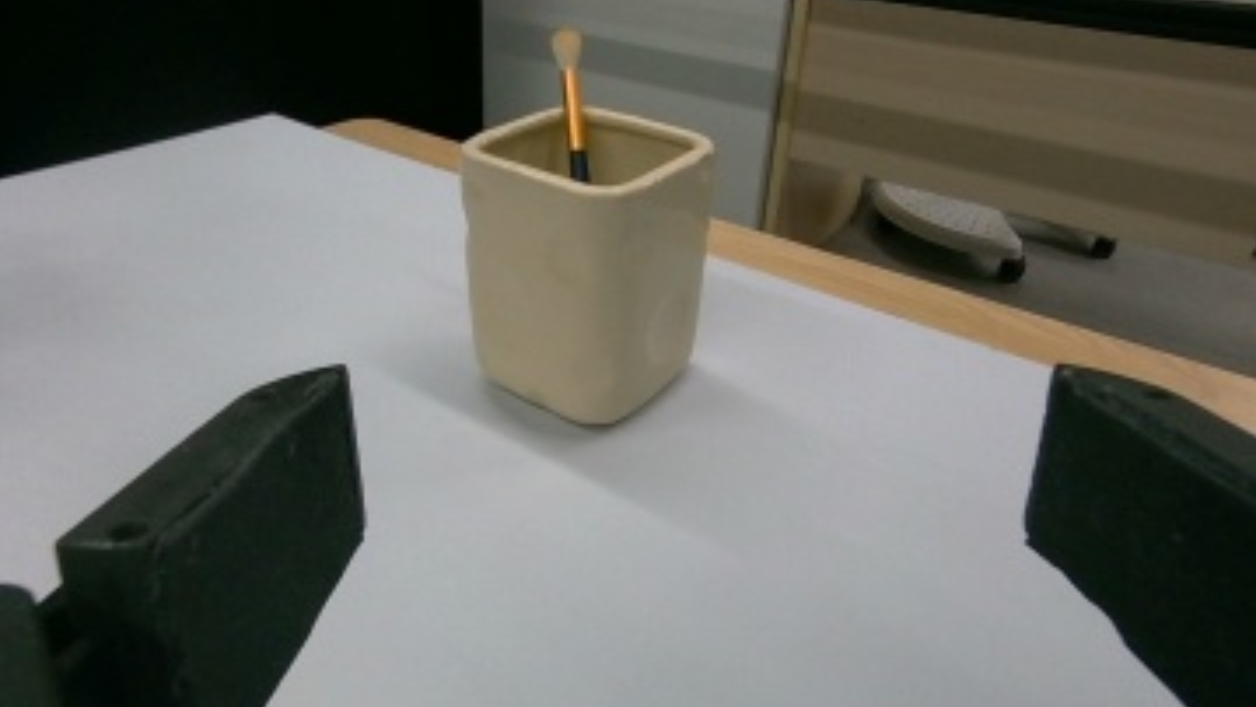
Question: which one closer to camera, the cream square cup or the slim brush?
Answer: The cream square cup.

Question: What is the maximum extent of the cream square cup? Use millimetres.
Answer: 134 mm.

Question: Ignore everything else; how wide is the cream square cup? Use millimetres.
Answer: 92 mm.

